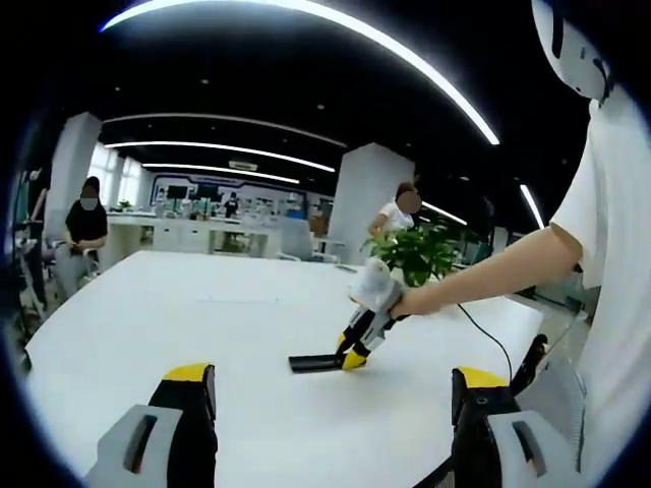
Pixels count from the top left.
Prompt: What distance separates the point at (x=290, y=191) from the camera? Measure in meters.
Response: 4.678 meters

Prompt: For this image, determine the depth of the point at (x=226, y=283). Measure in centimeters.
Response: 66.4 centimeters

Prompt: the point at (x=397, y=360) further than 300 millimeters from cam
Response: yes

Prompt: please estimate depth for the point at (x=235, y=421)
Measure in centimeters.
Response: 19.7 centimeters

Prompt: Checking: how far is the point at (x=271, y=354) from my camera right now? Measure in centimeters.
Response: 36.6 centimeters

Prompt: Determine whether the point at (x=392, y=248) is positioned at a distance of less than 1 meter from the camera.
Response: yes

